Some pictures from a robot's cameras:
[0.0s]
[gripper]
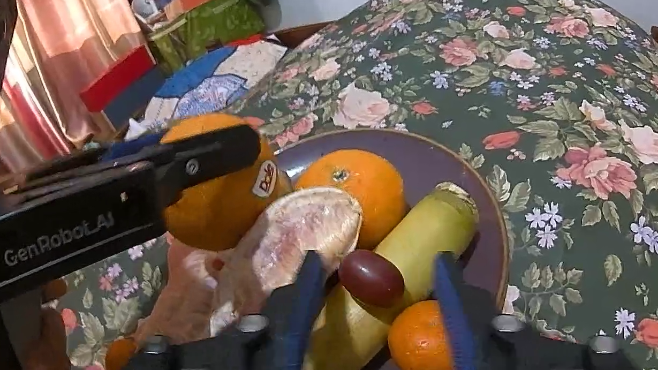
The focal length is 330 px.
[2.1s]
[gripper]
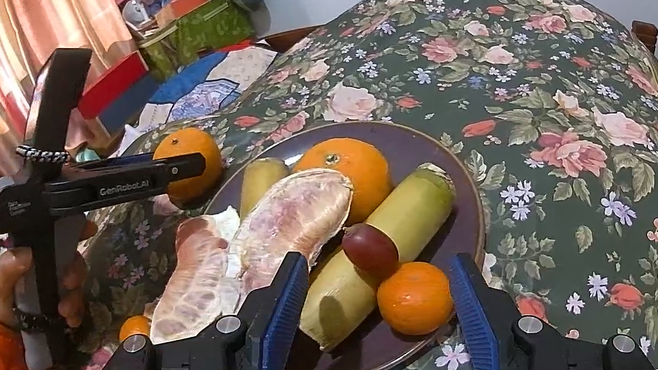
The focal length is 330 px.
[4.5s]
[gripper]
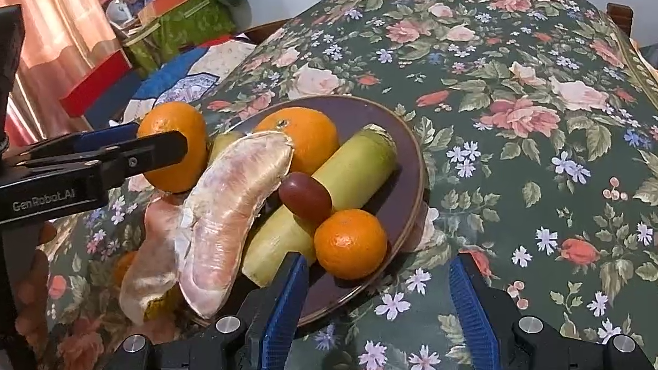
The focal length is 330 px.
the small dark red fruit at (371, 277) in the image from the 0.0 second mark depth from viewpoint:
115 millimetres
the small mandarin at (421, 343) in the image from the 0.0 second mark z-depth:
111 millimetres
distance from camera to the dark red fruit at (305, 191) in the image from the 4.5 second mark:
147 millimetres
